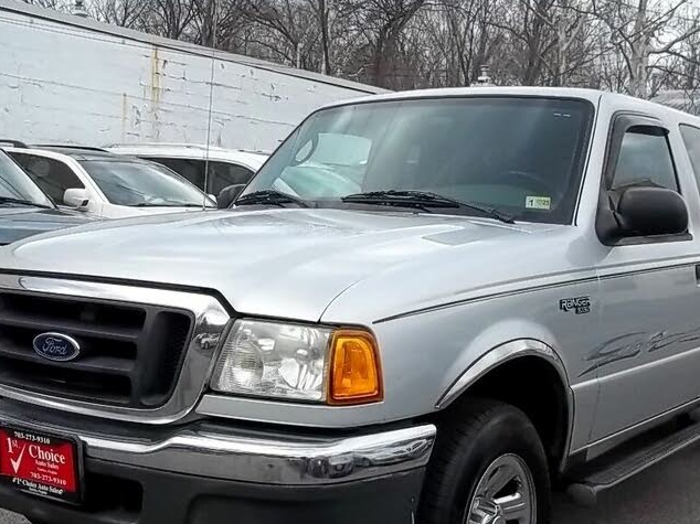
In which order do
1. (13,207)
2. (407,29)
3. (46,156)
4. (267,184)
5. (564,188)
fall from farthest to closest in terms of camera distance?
(407,29), (46,156), (13,207), (267,184), (564,188)

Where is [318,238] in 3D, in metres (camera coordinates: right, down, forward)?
(-0.10, -0.07, 3.06)

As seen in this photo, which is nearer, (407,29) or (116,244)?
(116,244)

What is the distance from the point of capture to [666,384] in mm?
4105

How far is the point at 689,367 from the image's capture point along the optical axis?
4.31m

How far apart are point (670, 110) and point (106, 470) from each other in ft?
10.7

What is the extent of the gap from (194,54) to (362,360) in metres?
15.8

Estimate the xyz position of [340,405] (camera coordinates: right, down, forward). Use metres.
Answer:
(-0.02, 0.37, 2.49)

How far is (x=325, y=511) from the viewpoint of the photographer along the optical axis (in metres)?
2.42

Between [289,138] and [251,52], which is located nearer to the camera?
[289,138]

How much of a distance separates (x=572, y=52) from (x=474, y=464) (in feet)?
96.4

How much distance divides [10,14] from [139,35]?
8.77 feet

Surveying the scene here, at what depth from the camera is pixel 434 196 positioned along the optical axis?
12.3 ft

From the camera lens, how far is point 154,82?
54.6 ft

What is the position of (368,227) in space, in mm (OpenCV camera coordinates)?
(62, -116, 3300)

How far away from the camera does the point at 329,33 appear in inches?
1236

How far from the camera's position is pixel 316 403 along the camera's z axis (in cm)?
248

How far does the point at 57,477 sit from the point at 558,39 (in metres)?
28.6

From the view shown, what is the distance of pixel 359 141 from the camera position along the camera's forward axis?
168 inches

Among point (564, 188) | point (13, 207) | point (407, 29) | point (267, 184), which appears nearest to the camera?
point (564, 188)

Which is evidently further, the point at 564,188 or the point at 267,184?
the point at 267,184

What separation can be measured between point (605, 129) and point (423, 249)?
1318mm

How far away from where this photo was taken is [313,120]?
4630 mm
